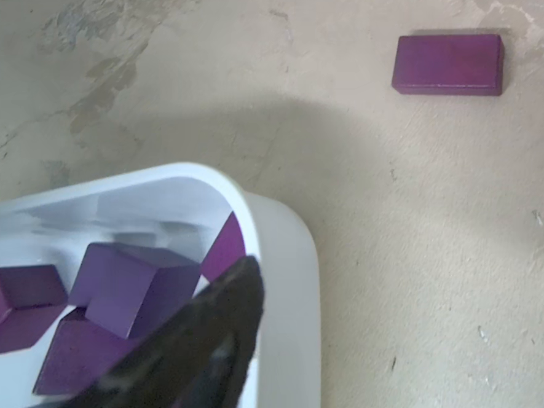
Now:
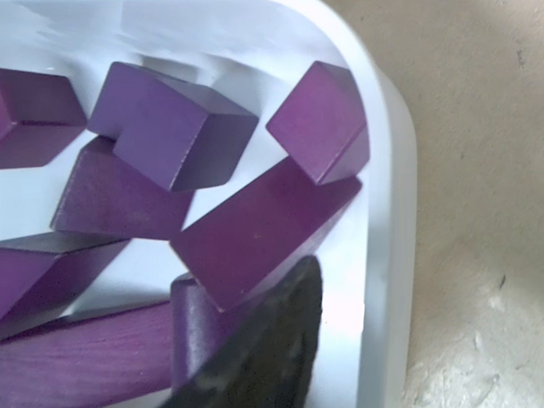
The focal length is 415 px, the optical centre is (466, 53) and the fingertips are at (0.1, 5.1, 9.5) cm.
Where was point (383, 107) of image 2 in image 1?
[257, 242]
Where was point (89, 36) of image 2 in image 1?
[72, 226]
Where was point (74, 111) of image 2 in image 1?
[57, 291]
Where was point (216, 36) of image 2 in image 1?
[167, 207]
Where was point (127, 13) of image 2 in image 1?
[101, 203]
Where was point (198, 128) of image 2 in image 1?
[149, 282]
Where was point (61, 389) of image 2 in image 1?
out of view
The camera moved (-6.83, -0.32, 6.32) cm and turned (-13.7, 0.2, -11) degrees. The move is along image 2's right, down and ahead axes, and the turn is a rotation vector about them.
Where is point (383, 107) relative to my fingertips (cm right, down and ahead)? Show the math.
In image 1: (257, 242)
Lens distortion: small
With the camera's turn undone = (257, 242) rotated by (13.7, -0.2, 11) degrees = (247, 93)
Shift in x = 247 - 383 = -136 px
Pixels from centre = 247 - 466 = -219 px
Depth = (focal length * move right - pixels from centre * move ahead) / shift = (415 * (-6.83) - (-219) * 6.32) / (-136) = (-2834.45 - (-1384.08)) / (-136) = -1450.37 / (-136) = 10.7 cm
Right of the camera = (x - centre x) * depth / focal length = (383 - 466) * 10.7 / 415 = -2.1 cm
Down from the camera = (y - centre y) * depth / focal length = (107 - 53) * 10.7 / 415 = 1.4 cm
Offset = (right, down, depth) - fingertips = (-2.1, 1.4, 10.7) - (0.1, 5.1, 9.5) = (-2.2, -3.7, 1.2) cm
If I closed now, would that point be between the fingertips? no
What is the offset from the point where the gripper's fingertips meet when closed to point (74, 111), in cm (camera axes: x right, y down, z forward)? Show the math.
In image 1: (57, 291)
Lens distortion: small
With the camera's turn undone = (57, 291) rotated by (13.7, -0.2, 11) degrees = (60, 101)
Shift in x = 60 - 74 = -14 px
Pixels from centre = 60 - 466 = -406 px
Depth = (focal length * move right - pixels from centre * move ahead) / shift = (415 * (-6.83) - (-406) * 6.32) / (-14) = (-2834.45 - (-2565.92)) / (-14) = -268.53 / (-14) = 19.2 cm
Right of the camera: about -18.2 cm
Down from the camera: about 2.5 cm
Offset = (right, down, depth) - fingertips = (-18.2, 2.5, 19.2) - (0.1, 5.1, 9.5) = (-18.3, -2.6, 9.7) cm
If I closed now, would that point be between the fingertips? no
